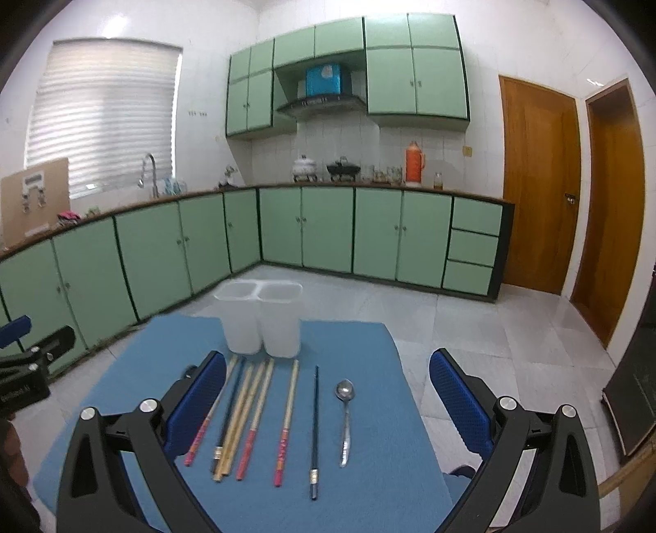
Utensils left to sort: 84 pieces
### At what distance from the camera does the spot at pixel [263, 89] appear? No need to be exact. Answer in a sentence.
The spot at pixel [263, 89] lies at roughly 1.9 metres from the camera.

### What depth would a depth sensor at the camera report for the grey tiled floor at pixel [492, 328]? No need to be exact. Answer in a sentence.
The grey tiled floor at pixel [492, 328] is at a depth of 1.4 metres.

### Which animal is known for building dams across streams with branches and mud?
The beaver is known for building dams.

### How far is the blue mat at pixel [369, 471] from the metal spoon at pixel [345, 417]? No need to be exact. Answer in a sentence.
The direct distance between the blue mat at pixel [369, 471] and the metal spoon at pixel [345, 417] works out to 0.1 metres.

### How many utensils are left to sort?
84 pieces

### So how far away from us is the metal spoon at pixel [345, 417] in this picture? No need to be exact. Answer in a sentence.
The metal spoon at pixel [345, 417] appears at a camera distance of 0.3 metres.

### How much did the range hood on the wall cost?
The photo can't show that.

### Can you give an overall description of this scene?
A robot's dark grippers with blue pads reach over a blue-covered surface holding a white two-compartment container, several chopsticks and a metal spoon. Behind it is a kitchen with green cabinets, white tiled walls and wooden doors. Pots and other kitchen items stand along the counter.

